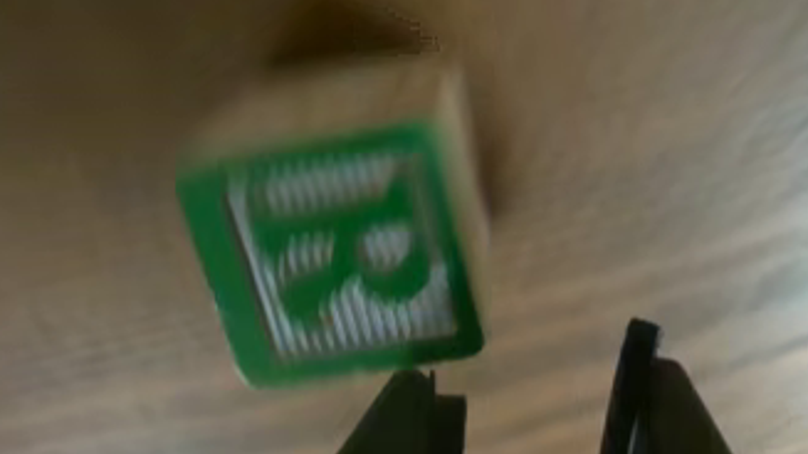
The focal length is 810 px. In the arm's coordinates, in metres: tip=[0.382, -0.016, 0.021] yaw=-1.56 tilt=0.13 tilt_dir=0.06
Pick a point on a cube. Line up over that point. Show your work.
Cube: pixel (329, 196)
Spot straight below the gripper: (485, 299)
Offset right in the picture: about -0.016 m
Offset up in the picture: about 0.028 m
Picture right, in the arm's axes = (cos(yaw), sin(yaw)) = (cos(-1.56), sin(-1.56)) = (0.011, -1.000)
Picture up, in the arm's axes = (-sin(yaw), cos(yaw)) = (1.000, 0.011)
Move = offset right * picture right + offset up * picture up = -0.016 * (0.011, -1.000) + 0.028 * (1.000, 0.011) = (0.028, 0.016) m
Goal = tip + move = (0.382, -0.016) + (0.028, 0.016) = (0.410, 0.000) m
Distance to move = sqrt(0.028^2 + 0.016^2) = 0.032 m
Lined up before moving (within 0.02 m)? 0.032 >= 0.02, so no
